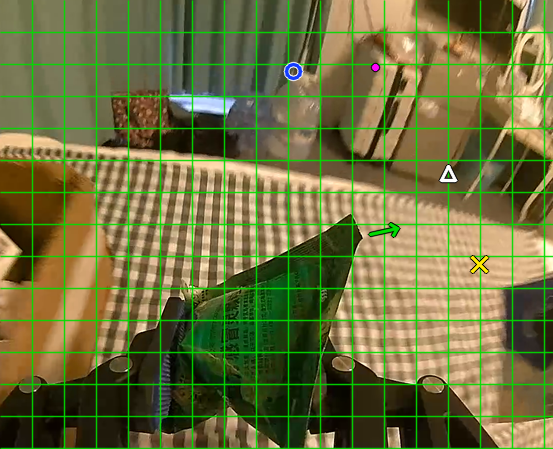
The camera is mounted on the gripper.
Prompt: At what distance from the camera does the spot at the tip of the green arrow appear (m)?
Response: 0.43

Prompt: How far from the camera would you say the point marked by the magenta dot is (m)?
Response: 1.33

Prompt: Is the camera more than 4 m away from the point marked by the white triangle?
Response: No

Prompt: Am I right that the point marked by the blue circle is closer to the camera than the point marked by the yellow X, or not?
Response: No

